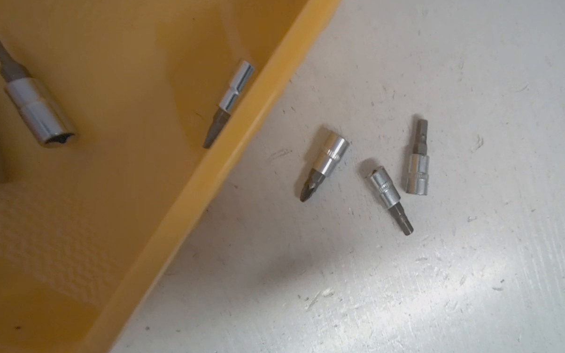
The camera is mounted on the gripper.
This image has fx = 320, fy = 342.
<question>Could you figure out which of the storage box at (190, 221) and the desktop at (556, 289) is farther away?</question>
<answer>desktop</answer>
<question>Depth estimate for the surface at (276, 288), please. [centimeters]</question>
<answer>15.3</answer>
<question>Can you estimate how far the desktop at (556, 289) is from the storage box at (190, 221), in centimeters?</question>
<answer>19.2</answer>
<question>What's the depth to the surface at (389, 334), in centimeters?</question>
<answer>15.1</answer>
<question>Could you estimate how far the surface at (524, 324) is from the camera, in centimeters?</question>
<answer>14.7</answer>
<question>Is the camera more than 7 centimetres away from the surface at (281, 283)?</question>
<answer>Yes</answer>
<question>What depth does the camera see the surface at (534, 133) at, in centimeters?</question>
<answer>14.4</answer>
